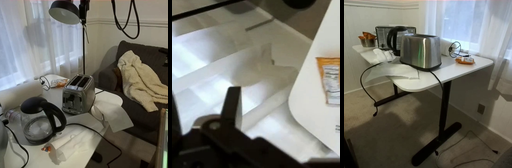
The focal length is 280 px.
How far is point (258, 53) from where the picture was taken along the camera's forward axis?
46.03 inches

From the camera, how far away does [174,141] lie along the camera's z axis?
0.106m

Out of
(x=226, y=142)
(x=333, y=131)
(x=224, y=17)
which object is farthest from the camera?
(x=224, y=17)

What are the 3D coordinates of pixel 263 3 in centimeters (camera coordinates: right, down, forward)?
(4.8, -53.9, 186.8)

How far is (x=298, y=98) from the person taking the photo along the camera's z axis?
2.983 feet

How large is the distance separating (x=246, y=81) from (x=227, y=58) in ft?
0.377

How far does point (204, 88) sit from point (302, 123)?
364 mm

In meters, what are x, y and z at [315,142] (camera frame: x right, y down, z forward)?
(0.196, 0.191, 0.939)

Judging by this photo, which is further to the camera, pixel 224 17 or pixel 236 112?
pixel 224 17

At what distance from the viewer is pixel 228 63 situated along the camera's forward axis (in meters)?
1.065

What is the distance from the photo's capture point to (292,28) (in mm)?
1796

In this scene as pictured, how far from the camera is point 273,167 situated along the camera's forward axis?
8.6cm

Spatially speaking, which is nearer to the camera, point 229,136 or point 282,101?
point 229,136

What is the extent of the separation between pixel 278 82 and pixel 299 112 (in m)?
0.188

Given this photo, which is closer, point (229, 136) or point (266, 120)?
point (229, 136)

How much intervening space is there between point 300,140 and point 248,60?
38.6 centimetres

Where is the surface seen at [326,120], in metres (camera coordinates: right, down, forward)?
(0.214, 0.111, 0.868)

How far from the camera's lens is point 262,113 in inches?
36.32

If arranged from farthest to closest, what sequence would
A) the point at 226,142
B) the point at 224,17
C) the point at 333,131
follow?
the point at 224,17, the point at 333,131, the point at 226,142

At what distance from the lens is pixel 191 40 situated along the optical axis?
46.03 inches

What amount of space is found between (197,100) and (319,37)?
18.57 inches

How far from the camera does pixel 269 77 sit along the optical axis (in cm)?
110.9

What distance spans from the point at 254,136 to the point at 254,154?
32.06 inches
